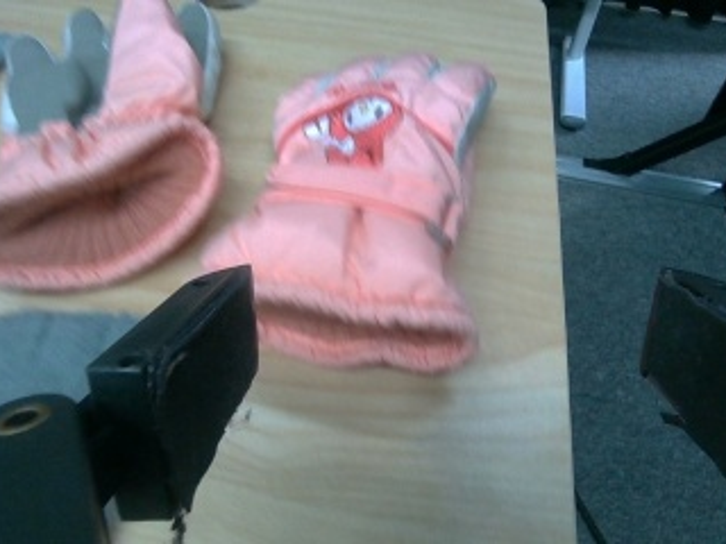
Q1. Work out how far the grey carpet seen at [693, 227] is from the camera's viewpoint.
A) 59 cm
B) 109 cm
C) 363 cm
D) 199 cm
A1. B

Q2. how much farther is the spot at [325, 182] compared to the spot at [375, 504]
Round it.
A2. 3 cm

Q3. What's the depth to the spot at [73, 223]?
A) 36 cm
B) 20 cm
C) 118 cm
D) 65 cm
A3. B

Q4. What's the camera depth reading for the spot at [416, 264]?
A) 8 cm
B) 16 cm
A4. B

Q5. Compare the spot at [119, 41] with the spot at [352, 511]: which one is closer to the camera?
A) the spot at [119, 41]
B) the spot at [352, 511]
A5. B

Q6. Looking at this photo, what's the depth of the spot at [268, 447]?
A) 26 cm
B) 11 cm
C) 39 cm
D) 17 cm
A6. D

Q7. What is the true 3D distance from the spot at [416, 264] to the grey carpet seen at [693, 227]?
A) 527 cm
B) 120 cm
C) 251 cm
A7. B

